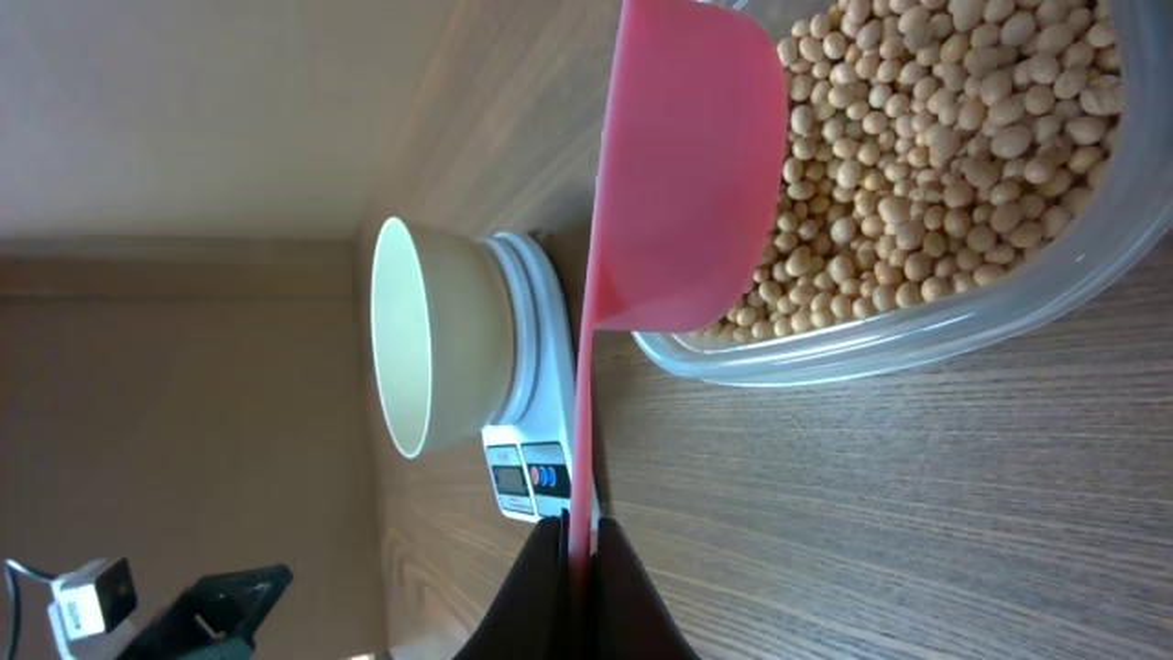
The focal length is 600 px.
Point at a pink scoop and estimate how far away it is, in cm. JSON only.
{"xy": [693, 127], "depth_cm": 10.7}
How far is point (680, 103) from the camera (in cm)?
10.7
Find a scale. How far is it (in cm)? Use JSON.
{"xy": [526, 433], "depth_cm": 43.1}
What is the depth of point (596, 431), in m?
0.389
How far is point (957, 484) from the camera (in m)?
0.190
